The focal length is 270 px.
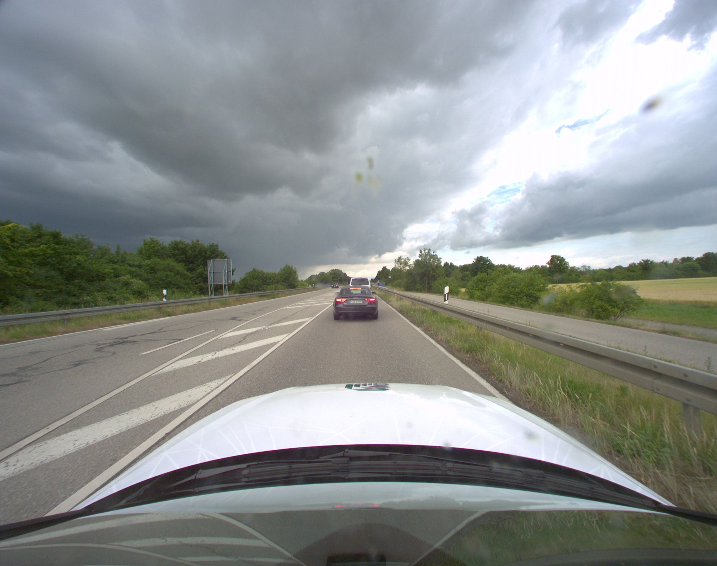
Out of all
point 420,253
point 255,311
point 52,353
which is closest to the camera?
point 52,353

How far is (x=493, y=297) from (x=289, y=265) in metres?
39.5

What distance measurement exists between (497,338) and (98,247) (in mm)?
33309

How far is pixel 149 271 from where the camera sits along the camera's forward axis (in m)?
27.4

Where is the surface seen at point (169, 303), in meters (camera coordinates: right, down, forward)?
(-10.12, 1.15, 13.98)

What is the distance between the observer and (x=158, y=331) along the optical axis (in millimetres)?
8959

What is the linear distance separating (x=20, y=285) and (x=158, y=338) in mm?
15315

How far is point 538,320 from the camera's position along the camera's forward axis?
10218 millimetres

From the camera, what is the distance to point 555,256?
262ft

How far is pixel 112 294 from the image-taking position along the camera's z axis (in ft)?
65.2

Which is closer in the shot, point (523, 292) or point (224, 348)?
point (224, 348)

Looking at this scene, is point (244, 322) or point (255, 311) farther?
point (255, 311)

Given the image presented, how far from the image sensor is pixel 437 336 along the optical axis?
7.04 meters

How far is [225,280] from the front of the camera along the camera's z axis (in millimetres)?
22230

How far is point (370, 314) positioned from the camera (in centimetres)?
1049

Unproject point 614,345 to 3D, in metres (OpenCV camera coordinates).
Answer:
(5.74, 1.44, 6.14)

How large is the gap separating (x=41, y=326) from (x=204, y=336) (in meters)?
5.72

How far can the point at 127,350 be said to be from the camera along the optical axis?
6400 millimetres

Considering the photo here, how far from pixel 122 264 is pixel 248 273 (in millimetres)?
30128

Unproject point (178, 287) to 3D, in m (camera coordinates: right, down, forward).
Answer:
(-19.18, 0.59, 27.74)

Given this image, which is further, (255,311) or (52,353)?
(255,311)

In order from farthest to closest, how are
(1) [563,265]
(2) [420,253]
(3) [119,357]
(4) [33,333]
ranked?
(1) [563,265] > (2) [420,253] > (4) [33,333] > (3) [119,357]

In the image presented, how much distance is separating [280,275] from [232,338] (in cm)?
4226
